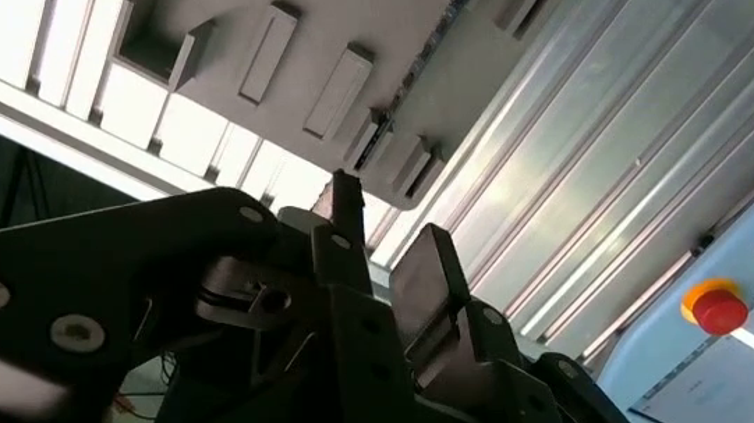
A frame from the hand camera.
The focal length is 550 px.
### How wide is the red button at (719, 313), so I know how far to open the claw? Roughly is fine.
Roughly 3 cm.

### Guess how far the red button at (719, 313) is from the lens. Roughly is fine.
Roughly 35 cm.

